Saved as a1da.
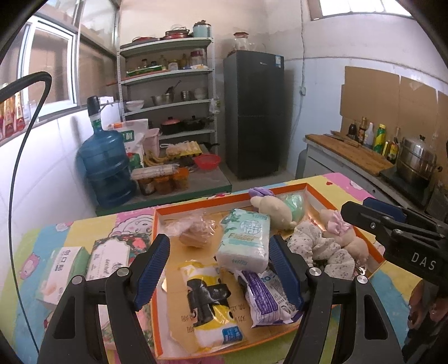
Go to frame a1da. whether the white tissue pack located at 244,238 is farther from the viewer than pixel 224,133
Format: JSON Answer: {"estimate": false}
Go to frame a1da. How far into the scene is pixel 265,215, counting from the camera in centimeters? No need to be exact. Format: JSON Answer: {"estimate_cm": 21}
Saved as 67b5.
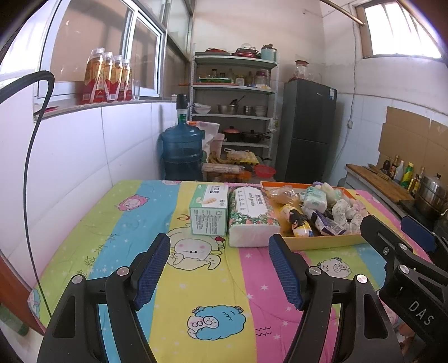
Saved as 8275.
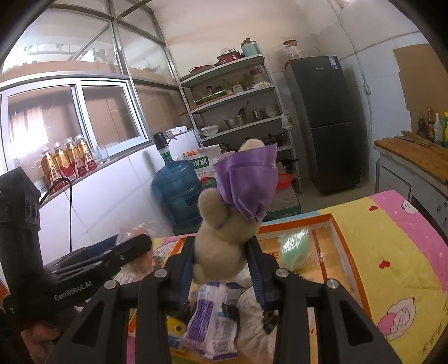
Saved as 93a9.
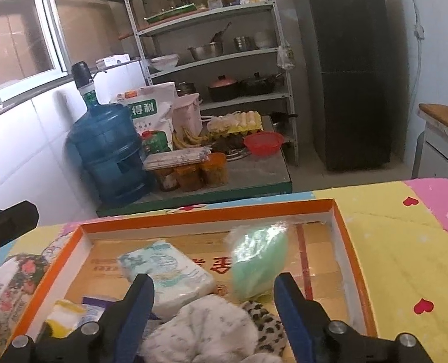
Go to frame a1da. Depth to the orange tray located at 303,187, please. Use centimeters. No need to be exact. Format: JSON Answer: {"estimate_cm": 33}
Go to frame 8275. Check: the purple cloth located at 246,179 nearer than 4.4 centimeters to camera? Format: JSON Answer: {"estimate": false}
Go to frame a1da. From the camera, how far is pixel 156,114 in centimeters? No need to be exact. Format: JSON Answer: {"estimate_cm": 182}
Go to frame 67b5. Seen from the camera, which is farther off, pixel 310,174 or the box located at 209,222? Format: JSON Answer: {"estimate": "pixel 310,174"}
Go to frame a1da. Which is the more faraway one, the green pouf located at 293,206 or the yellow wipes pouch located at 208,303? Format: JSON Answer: {"estimate": "green pouf"}
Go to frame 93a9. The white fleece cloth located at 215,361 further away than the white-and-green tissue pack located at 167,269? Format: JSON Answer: {"estimate": false}
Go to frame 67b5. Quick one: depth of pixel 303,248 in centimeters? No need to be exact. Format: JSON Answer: {"estimate_cm": 28}
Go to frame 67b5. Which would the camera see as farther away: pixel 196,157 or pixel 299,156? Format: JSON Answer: {"estimate": "pixel 299,156"}
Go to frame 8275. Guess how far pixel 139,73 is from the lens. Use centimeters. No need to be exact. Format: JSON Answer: {"estimate_cm": 116}
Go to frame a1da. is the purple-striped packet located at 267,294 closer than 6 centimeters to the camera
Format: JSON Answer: {"estimate": false}
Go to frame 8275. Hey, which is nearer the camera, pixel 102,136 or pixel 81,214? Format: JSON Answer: {"estimate": "pixel 81,214"}
